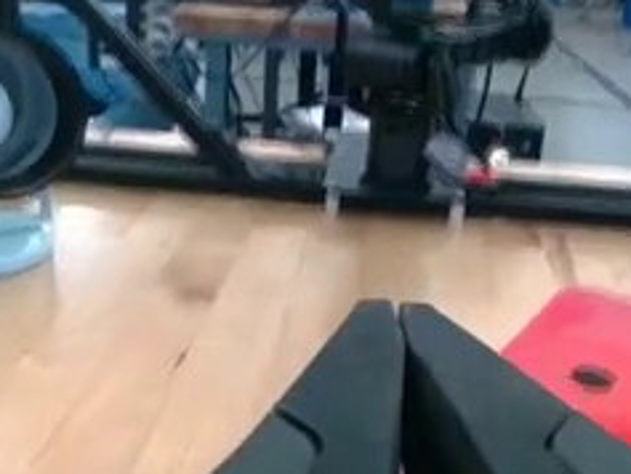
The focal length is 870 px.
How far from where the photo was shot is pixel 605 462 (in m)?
0.067

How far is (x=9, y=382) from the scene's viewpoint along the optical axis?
0.472 meters

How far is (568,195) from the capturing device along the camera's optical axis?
2.554 ft

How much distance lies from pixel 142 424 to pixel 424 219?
37.3 cm

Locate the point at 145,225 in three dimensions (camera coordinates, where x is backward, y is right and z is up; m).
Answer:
(-0.701, -0.138, 0.010)

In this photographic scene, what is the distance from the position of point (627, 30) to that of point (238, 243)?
499.0 cm

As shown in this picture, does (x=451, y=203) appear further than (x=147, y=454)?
Yes

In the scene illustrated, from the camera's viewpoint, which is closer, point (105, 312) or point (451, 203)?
point (105, 312)

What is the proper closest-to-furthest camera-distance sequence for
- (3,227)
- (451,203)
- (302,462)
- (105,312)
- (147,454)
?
1. (302,462)
2. (147,454)
3. (105,312)
4. (3,227)
5. (451,203)

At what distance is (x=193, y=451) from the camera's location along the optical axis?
42.1 centimetres

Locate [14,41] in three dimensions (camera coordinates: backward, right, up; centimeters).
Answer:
(-55.1, -19.3, 12.6)

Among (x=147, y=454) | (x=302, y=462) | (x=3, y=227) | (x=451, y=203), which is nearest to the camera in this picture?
(x=302, y=462)

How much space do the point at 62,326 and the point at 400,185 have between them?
333mm

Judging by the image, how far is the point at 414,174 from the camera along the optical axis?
2.475 feet

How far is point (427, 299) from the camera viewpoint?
1.957 feet

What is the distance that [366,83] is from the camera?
2.391ft

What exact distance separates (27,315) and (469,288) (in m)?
0.299

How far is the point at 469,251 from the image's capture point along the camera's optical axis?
0.680 metres

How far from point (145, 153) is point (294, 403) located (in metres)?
0.755

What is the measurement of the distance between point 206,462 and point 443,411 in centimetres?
35.1

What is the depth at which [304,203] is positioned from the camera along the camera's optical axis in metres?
0.768

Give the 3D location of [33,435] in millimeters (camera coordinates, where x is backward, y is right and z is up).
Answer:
(-427, -138, -96)
